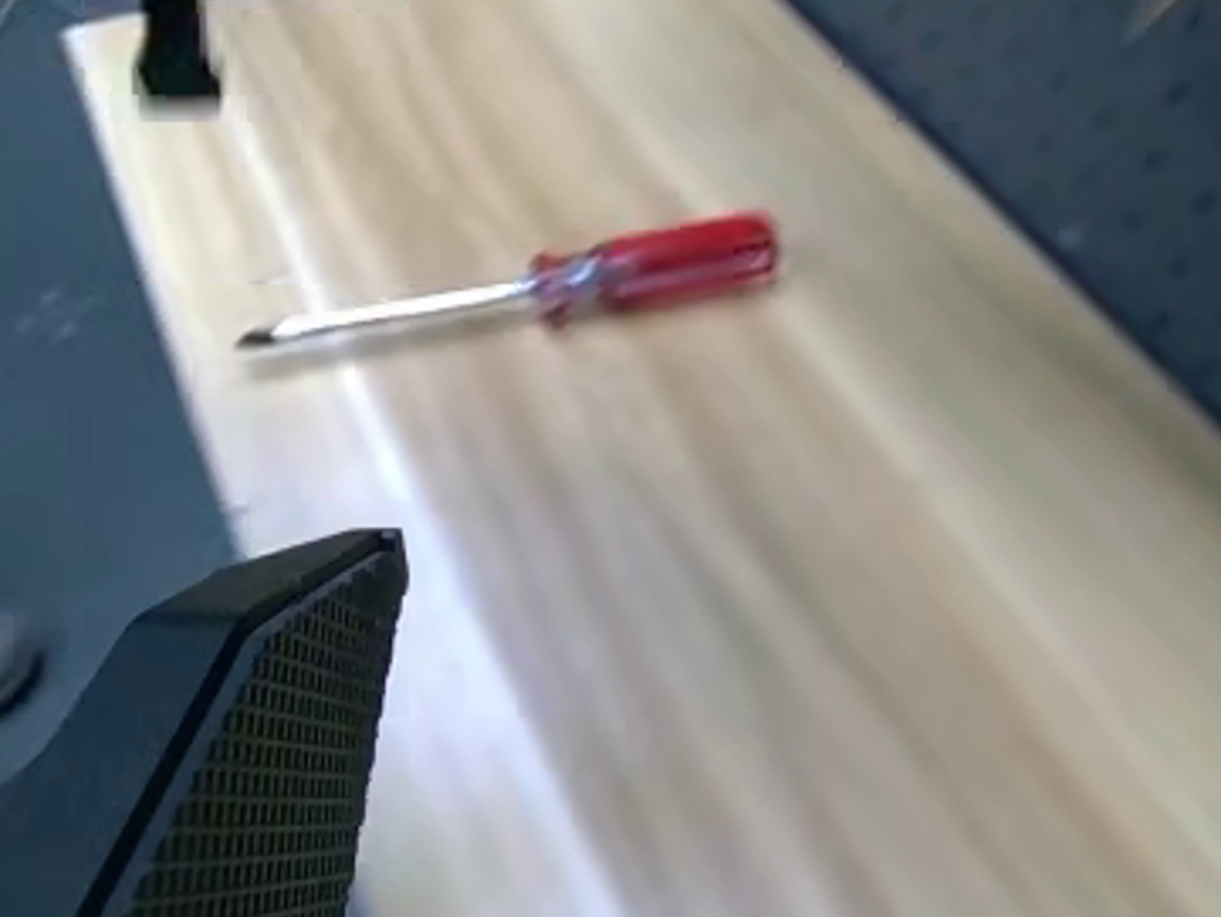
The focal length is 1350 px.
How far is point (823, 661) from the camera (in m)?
0.365
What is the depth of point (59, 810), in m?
0.065
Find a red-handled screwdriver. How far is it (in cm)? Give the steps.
Pixel: (708, 258)
Endpoints: (241, 345), (776, 245)
Size in pixels = sqrt((776 - 241)**2 + (345 - 245)**2) = 544 px
Real size ~ 18.3 cm
Depth = focal length * real size / size in pixels = 1350 * 18.3 / 544 = 45.4 cm
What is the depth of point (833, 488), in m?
0.407
